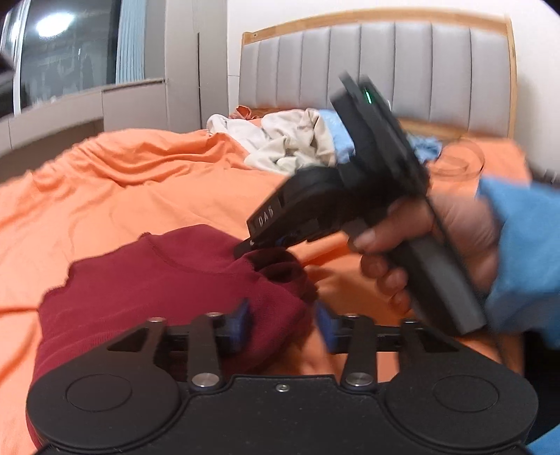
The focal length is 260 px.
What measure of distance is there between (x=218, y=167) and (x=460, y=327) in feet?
2.17

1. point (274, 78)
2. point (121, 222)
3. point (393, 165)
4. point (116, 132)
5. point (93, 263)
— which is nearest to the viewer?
point (393, 165)

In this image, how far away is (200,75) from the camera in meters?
1.60

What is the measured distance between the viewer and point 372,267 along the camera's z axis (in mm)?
157

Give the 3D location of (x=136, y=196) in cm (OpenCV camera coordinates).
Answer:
(-32.4, -9.7, 50.7)

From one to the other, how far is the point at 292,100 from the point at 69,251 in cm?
117.3

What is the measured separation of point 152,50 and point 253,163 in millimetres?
1750

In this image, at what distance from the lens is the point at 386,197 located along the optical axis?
0.469 ft

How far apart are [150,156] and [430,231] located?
0.79 meters

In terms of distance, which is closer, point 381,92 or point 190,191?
point 190,191

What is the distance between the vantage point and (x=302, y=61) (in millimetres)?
1040

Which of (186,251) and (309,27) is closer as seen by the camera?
(186,251)

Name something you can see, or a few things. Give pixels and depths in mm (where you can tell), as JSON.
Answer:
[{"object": "orange bed sheet", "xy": [140, 182]}, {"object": "grey padded headboard", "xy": [385, 66], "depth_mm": 804}, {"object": "dark red garment", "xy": [147, 290], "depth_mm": 198}]

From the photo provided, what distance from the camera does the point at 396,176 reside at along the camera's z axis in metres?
0.12

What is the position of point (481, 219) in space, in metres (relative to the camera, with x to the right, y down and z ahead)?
(0.118, -0.012, 0.123)

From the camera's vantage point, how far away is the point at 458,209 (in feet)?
0.42

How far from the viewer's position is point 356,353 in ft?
0.24

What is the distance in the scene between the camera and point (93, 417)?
0.04 meters
